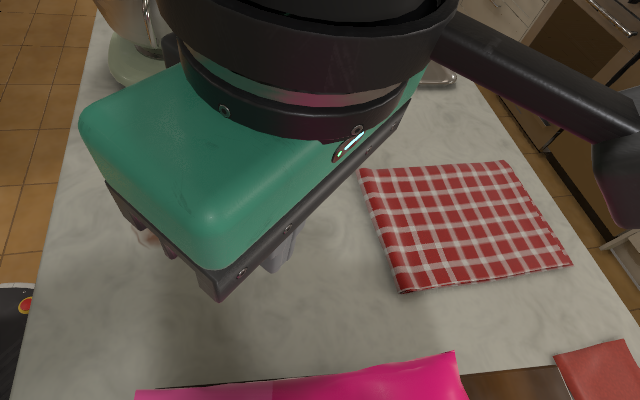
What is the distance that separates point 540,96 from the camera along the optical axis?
71 mm

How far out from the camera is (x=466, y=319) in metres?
0.499

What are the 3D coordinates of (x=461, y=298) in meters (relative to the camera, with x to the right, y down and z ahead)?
(0.212, 0.147, 0.516)

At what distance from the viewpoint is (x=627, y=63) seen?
1597 mm

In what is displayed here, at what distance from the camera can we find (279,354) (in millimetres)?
430

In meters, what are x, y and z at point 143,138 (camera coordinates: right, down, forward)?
(-0.039, -0.014, 0.076)

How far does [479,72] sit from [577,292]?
64.1 centimetres

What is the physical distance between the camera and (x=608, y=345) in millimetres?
510

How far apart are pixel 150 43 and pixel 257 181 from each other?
1.870 ft

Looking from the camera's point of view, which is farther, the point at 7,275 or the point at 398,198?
the point at 7,275

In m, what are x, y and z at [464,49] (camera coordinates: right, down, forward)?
(0.030, -0.031, 0.072)

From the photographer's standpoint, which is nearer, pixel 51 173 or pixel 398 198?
pixel 398 198

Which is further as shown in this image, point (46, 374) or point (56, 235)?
point (56, 235)

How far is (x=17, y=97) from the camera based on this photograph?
1.679 metres

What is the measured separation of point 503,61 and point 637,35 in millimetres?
2115

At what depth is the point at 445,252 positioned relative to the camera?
1.810ft

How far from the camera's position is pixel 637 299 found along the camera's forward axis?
5.398 feet

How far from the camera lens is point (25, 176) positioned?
1.458m

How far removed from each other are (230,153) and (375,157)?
58.6 centimetres

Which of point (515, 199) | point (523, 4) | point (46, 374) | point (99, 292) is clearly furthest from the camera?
point (523, 4)

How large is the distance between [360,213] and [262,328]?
0.779 feet

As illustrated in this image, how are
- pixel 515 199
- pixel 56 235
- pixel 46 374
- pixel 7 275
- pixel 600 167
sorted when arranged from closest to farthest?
pixel 600 167
pixel 46 374
pixel 56 235
pixel 515 199
pixel 7 275

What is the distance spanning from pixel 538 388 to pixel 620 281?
6.344 ft
